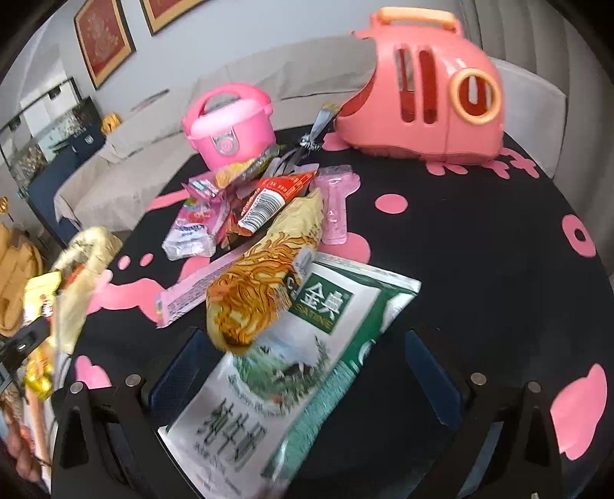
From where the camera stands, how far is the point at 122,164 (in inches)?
45.17

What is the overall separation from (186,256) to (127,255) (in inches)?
4.77

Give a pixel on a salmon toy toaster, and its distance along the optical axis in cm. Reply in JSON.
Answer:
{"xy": [434, 88], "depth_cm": 14.7}

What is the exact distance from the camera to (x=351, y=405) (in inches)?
4.20

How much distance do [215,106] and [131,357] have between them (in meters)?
0.312

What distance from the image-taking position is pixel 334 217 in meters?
0.192

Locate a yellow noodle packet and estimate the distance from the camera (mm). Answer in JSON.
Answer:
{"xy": [265, 284], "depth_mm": 99}

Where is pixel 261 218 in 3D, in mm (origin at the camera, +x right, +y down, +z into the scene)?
(-30, -29, 158)

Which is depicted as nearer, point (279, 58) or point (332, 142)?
point (332, 142)

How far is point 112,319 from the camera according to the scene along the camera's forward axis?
7.23 inches

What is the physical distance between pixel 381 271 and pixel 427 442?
0.339 ft

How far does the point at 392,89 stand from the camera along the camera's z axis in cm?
16.1

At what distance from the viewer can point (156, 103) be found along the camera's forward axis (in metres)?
0.986

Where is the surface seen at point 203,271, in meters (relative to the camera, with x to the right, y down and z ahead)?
(-0.086, 0.009, 0.188)

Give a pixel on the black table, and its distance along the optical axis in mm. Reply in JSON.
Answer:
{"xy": [479, 269], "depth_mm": 133}

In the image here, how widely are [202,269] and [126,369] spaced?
11.7cm

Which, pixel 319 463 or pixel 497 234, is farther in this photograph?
pixel 497 234

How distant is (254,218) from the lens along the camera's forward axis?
15.9 cm

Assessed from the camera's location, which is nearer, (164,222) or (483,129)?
(483,129)

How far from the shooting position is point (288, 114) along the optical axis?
68.9cm
